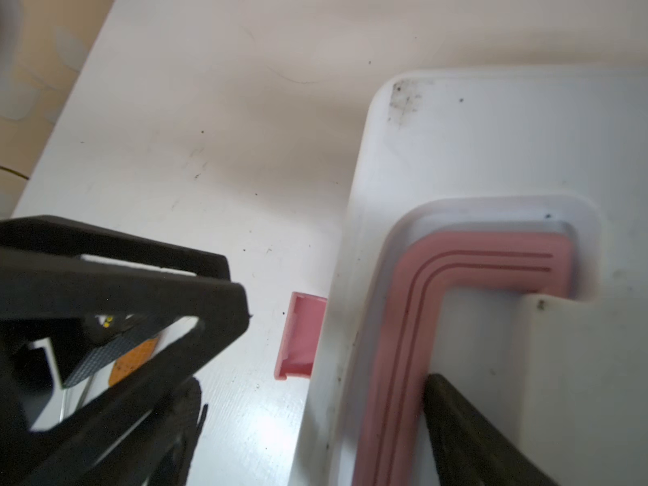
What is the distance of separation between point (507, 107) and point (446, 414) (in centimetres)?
9.8

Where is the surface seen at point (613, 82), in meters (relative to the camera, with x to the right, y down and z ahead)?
(0.094, -0.049, 0.092)

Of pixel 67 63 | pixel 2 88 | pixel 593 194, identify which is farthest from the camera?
pixel 67 63

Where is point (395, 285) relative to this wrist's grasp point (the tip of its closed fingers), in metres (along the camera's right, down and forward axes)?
(0.032, -0.034, 0.007)

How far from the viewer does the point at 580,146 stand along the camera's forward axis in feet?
0.300

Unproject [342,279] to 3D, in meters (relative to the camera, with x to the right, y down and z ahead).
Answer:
(0.007, 0.013, 0.108)

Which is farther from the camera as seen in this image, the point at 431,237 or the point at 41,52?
the point at 41,52

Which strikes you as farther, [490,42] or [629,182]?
[490,42]

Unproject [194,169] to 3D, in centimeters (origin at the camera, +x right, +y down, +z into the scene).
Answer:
(-15.0, -8.0, 30.5)

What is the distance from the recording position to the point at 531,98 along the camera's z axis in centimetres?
9.8

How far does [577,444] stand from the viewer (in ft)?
0.257

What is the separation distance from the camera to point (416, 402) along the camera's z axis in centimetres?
8.5

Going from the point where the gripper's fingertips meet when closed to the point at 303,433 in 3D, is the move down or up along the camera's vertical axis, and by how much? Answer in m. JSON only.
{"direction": "down", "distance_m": 0.018}

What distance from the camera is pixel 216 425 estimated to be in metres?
0.240

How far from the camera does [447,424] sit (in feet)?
0.246

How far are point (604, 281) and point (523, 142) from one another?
1.85 inches

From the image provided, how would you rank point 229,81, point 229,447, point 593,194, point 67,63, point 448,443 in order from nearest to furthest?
point 448,443 < point 593,194 < point 229,447 < point 229,81 < point 67,63

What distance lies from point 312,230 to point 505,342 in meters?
0.176

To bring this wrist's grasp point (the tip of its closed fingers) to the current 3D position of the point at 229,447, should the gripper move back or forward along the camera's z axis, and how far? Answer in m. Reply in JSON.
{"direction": "forward", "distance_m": 0.138}

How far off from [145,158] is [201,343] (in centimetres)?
33.6

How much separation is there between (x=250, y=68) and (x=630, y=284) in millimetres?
350

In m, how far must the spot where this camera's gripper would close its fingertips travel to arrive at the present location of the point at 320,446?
0.021

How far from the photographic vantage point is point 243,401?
237mm

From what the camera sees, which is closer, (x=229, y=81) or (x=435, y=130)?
(x=435, y=130)

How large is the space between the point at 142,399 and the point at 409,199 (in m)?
0.102

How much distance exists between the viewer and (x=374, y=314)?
0.103m

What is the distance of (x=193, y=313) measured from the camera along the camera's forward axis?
0.081 metres
